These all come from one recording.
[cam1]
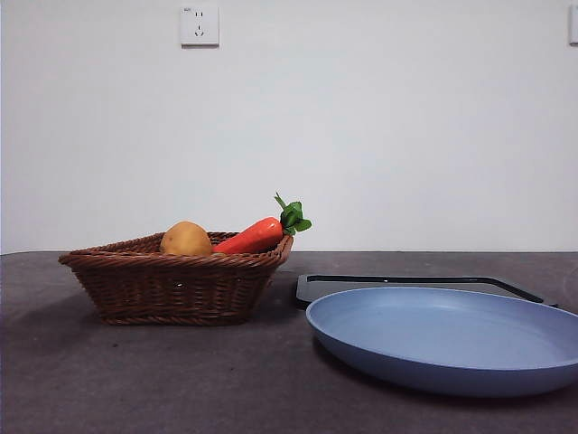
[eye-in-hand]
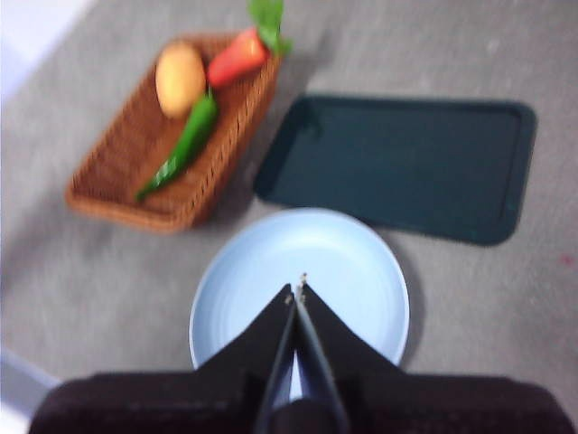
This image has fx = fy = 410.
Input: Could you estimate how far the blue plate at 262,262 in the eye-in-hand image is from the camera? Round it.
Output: I'd estimate 16 in.
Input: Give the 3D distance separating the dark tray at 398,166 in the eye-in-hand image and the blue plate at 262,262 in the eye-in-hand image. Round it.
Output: It's about 7 in.
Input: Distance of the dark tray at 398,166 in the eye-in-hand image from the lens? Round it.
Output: It's 16 in away.
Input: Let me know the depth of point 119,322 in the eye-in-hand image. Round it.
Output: About 17 in from the camera.
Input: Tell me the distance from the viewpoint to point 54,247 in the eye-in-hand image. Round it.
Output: Depth: 21 in.
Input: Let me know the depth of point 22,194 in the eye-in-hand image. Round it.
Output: Approximately 24 in.
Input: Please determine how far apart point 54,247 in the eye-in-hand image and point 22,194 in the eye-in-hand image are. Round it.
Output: The distance is about 6 in.
